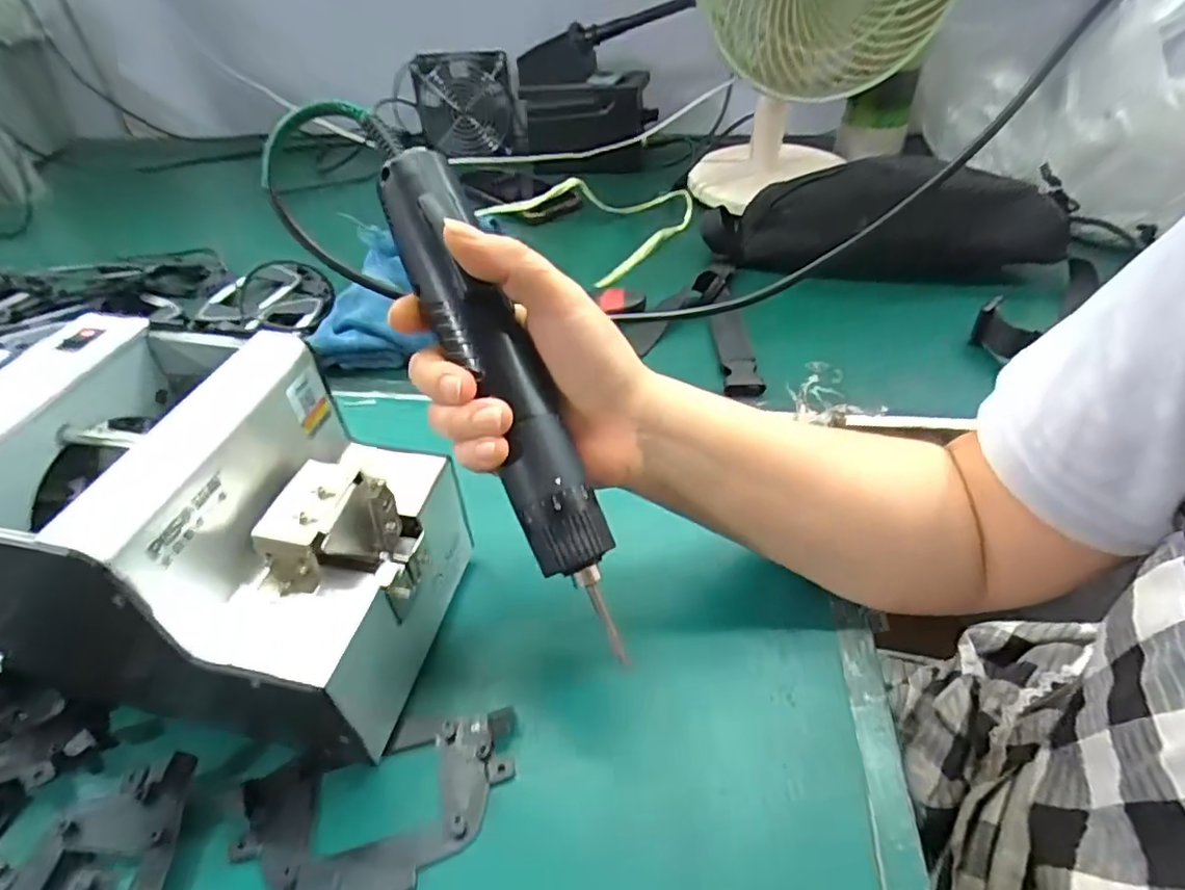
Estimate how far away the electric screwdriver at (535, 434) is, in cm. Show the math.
Edges: (391, 154), (624, 661)
Real size across the view ~ 23.4 cm
Size in pixels = sqrt((624 - 391)**2 + (661 - 154)**2) = 558 px
Focal length ~ 630 px
Depth = focal length * real size / size in pixels = 630 * 23.4 / 558 = 26.4 cm
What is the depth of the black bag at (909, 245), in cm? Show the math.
Edges: (702, 221), (1070, 223)
Real size across the view ~ 34.1 cm
Size in pixels = sqrt((1070 - 702)**2 + (223 - 221)**2) = 368 px
Depth = focal length * real size / size in pixels = 630 * 34.1 / 368 = 58.4 cm
